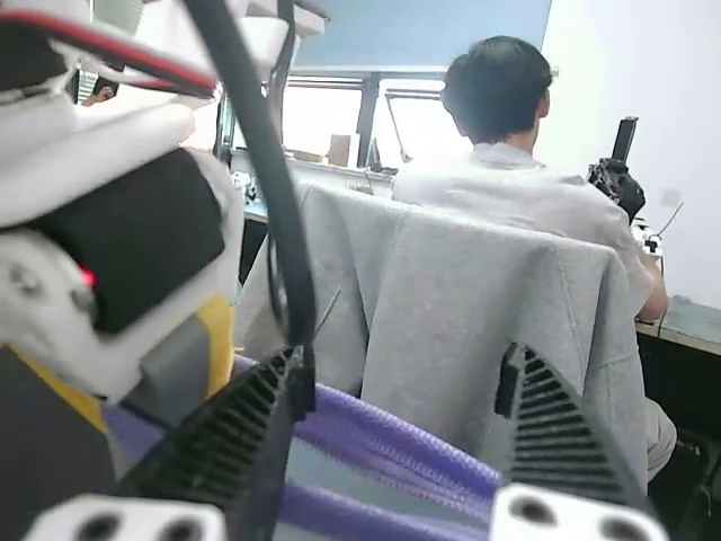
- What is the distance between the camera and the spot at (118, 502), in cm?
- ~7.5 centimetres
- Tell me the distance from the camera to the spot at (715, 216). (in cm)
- ~149.6 centimetres
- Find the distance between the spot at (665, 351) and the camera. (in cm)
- ~109.8 centimetres
